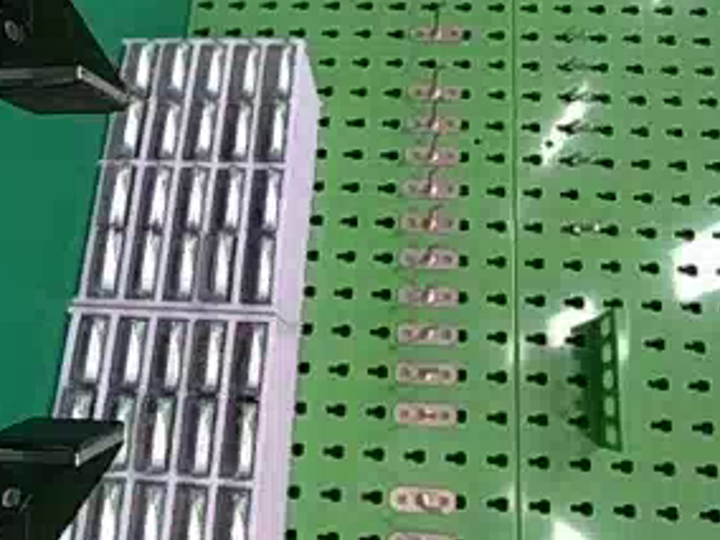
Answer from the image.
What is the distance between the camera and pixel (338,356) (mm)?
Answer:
Close to 704 mm.
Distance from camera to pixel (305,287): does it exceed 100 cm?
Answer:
No
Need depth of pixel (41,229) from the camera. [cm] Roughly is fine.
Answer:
54 cm.
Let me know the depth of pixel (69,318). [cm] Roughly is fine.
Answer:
Approximately 58 cm.
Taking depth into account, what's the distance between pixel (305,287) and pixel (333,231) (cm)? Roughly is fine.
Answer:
It comes to 8 cm.
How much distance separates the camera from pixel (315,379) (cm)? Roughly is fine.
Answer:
Pixel (315,379) sits about 70 cm away.
